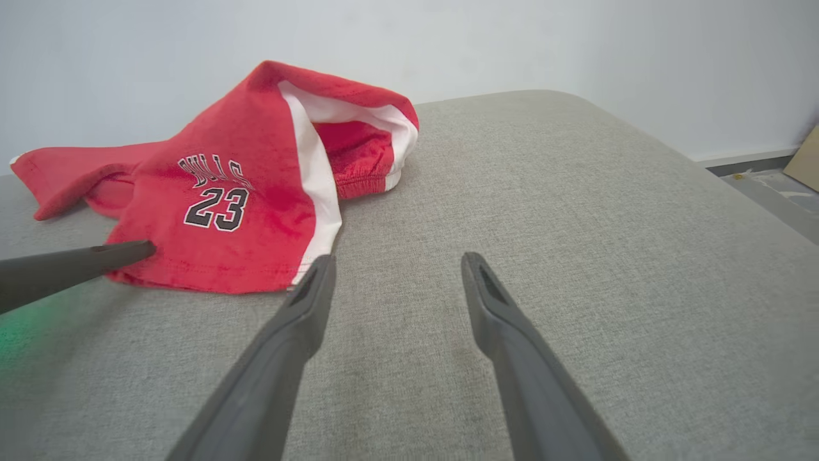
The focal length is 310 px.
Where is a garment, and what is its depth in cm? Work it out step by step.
Pixel: (228, 191)
Endpoints: (109, 238), (416, 120)
Apparent span = √((416 − 109)² + (238 − 120)²) = 329 px
Actual span ≈ 22.4 cm
Depth = focal length × actual span ÷ apparent span = 310 × 22.4 ÷ 329 = 21.1 cm
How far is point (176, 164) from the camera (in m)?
0.213
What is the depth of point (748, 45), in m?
0.559
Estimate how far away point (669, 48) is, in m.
0.551
